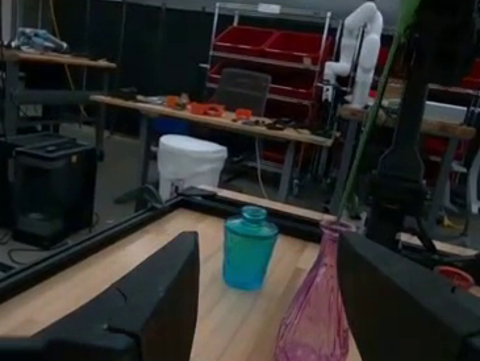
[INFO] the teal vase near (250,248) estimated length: 10.6 cm
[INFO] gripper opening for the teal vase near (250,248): 6.4 cm
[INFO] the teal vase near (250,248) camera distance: 52.1 cm
